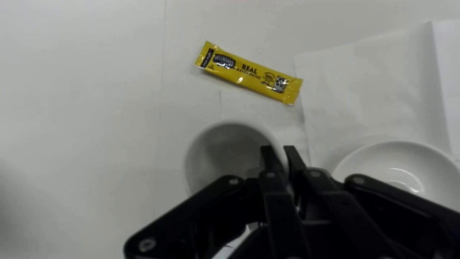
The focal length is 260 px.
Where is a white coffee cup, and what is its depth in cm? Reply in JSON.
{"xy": [226, 151], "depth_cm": 20.5}
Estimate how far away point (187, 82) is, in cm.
28.7
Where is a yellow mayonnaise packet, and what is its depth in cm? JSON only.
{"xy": [249, 74], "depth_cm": 26.6}
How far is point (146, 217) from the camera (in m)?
0.307
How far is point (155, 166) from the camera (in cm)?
30.0
